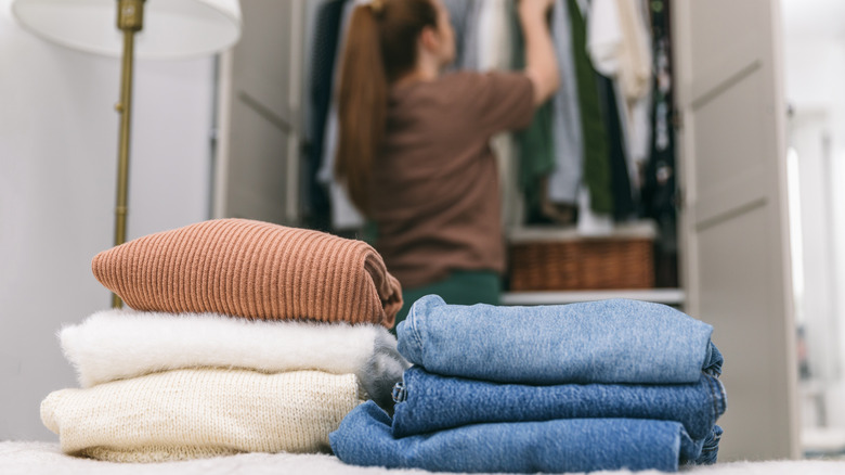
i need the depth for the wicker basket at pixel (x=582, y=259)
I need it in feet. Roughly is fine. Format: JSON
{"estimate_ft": 10}
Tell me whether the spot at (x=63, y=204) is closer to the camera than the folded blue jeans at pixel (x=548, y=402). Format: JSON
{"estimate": false}
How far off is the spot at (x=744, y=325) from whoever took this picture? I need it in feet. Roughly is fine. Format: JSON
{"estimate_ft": 8}
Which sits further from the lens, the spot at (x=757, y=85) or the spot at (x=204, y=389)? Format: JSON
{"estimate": "spot at (x=757, y=85)"}
